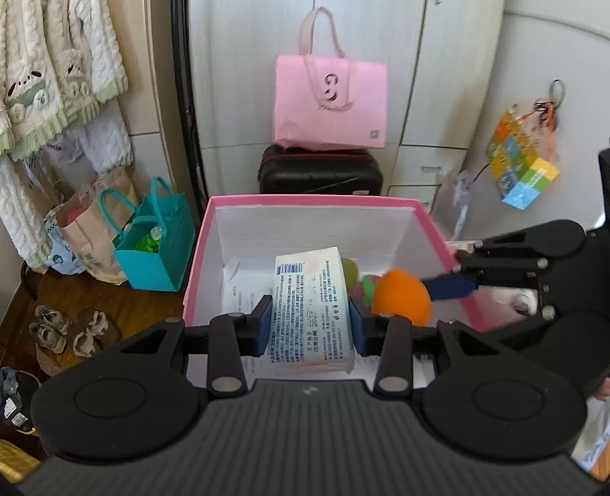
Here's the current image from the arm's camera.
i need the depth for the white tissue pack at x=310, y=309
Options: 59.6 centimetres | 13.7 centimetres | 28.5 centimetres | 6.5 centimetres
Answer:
13.7 centimetres
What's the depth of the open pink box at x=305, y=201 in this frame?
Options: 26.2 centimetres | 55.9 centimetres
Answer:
26.2 centimetres
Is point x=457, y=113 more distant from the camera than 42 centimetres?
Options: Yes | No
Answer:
Yes
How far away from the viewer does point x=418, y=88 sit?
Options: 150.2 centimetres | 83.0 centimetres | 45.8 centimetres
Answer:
83.0 centimetres
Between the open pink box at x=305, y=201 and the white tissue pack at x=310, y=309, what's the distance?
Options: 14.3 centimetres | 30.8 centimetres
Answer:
14.3 centimetres
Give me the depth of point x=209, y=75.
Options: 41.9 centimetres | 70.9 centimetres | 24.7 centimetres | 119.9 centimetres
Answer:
70.9 centimetres
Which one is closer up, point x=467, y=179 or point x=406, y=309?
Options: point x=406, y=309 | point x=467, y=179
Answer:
point x=406, y=309
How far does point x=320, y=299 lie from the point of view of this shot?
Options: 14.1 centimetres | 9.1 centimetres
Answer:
14.1 centimetres
